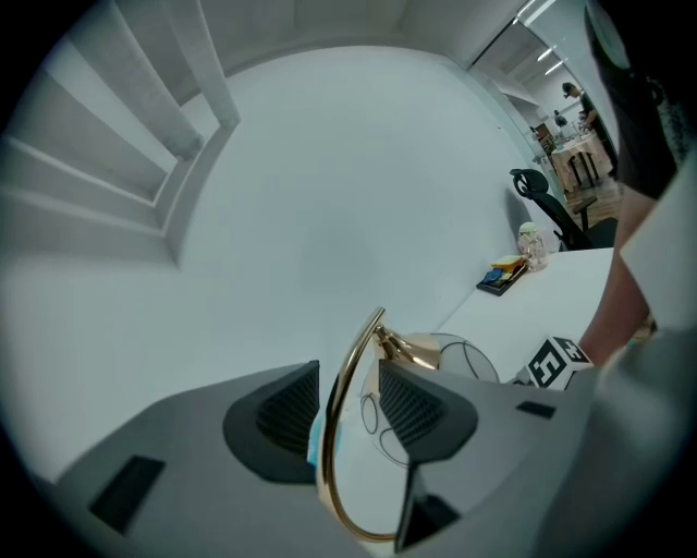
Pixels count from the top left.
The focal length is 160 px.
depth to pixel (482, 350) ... 379 millimeters
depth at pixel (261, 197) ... 493 millimeters
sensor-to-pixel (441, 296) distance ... 605 millimeters
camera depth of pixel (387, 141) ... 558 millimeters
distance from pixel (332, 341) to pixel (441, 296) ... 454 millimeters
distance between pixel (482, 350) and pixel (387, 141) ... 839 millimeters
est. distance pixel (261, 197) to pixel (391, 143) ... 562 millimeters
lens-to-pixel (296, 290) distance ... 521 millimeters
